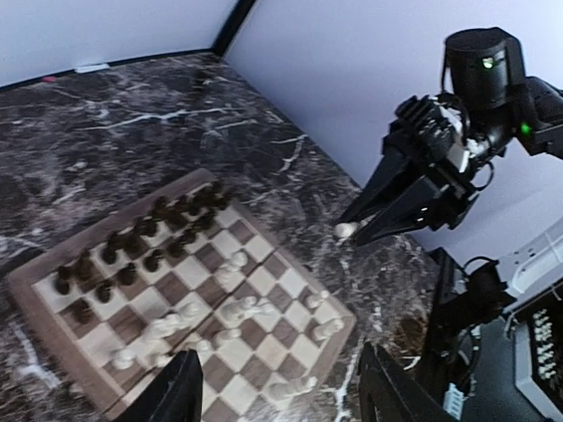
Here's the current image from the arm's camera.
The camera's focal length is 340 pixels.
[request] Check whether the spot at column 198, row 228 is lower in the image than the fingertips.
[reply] no
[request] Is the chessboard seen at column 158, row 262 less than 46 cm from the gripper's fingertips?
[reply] yes
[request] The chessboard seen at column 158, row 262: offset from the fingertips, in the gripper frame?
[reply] 11.4 cm left, then 10.9 cm down, then 19.3 cm forward
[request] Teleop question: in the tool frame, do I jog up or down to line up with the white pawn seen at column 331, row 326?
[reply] down
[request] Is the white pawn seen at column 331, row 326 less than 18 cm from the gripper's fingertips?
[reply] no
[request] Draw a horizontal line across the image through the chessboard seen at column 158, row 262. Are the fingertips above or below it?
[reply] below
